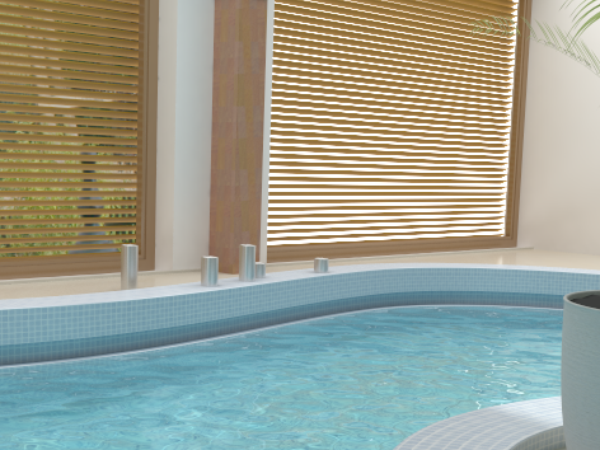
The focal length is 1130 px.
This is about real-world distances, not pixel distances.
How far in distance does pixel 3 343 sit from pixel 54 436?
5.13 ft

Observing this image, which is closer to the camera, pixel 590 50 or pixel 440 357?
pixel 440 357

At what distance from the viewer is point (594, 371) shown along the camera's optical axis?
286 cm

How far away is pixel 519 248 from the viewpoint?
12694 millimetres

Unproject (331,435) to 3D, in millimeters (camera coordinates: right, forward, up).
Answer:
(141, 5057, -954)

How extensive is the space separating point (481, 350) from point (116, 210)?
3.35 m

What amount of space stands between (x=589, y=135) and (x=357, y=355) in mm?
6277

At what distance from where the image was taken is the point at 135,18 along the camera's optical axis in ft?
30.4

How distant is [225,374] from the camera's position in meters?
6.37

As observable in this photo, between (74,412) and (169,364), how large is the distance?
1309 millimetres

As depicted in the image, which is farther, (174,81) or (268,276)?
(174,81)

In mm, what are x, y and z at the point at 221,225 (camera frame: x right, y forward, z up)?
(-630, 9220, -10)

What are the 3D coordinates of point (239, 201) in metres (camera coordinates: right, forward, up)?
(-0.48, 9.14, 0.18)

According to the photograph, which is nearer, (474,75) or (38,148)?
(38,148)

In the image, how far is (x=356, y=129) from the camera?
11243 mm

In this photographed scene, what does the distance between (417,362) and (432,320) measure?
183 cm

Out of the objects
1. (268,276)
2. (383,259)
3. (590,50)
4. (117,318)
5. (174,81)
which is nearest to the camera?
(117,318)

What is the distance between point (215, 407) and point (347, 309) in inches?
143

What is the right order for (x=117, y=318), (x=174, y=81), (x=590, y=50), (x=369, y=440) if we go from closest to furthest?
(x=369, y=440)
(x=117, y=318)
(x=174, y=81)
(x=590, y=50)

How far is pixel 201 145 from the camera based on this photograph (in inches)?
363

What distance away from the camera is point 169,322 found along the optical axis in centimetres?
714

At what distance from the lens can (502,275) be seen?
967 centimetres

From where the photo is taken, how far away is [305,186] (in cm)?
1080
